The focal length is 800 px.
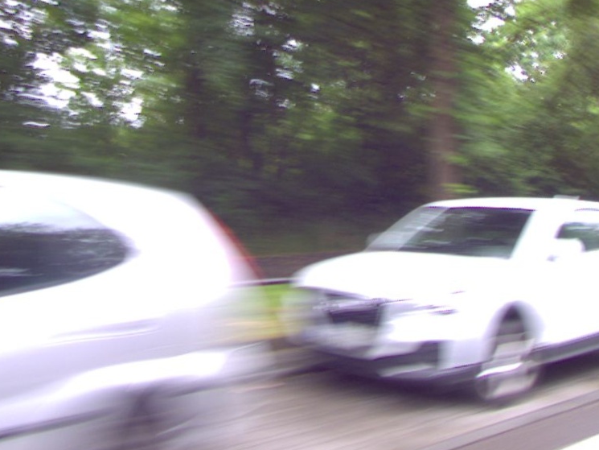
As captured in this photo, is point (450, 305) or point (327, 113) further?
point (327, 113)

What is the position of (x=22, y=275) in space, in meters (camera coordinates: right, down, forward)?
(-1.42, 0.25, 3.98)

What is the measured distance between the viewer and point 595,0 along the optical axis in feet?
56.1

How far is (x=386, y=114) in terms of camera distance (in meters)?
21.0

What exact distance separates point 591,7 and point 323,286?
644 inches

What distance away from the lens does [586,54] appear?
23858mm

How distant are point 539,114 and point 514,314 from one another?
2482 cm

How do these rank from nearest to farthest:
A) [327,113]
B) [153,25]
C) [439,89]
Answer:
[439,89]
[153,25]
[327,113]

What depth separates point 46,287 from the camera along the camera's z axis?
3.65 m

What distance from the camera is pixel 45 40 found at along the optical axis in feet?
55.8

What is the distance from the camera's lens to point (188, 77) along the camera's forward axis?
62.0 feet

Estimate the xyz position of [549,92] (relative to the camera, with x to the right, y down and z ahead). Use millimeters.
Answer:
(8262, -4256, 27332)

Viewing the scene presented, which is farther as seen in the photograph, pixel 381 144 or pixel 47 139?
pixel 381 144

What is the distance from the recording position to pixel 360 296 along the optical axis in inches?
239

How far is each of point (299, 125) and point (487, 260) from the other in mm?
18148

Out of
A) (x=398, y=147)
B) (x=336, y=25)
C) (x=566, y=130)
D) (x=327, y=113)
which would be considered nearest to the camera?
(x=336, y=25)

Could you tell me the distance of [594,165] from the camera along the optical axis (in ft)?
86.8

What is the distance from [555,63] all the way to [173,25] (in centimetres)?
1373

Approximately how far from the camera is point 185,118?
1800 centimetres

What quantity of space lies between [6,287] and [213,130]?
14.6 metres

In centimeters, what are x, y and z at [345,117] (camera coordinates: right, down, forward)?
(123, -285, 2207)

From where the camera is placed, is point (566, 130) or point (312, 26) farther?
point (566, 130)

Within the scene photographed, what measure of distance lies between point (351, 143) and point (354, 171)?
6074 mm
